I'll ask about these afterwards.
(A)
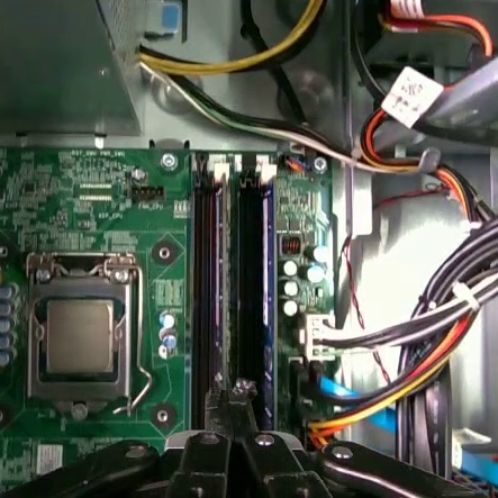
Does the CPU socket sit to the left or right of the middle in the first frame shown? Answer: Left
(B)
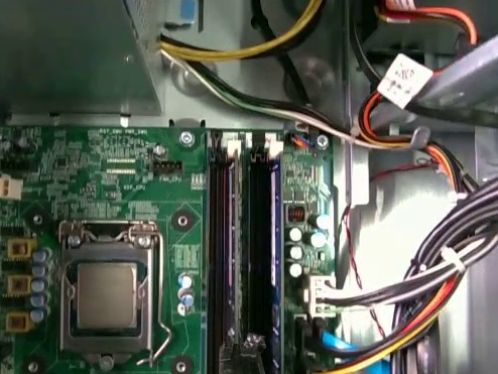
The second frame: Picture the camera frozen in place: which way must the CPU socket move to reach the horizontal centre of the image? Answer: Right
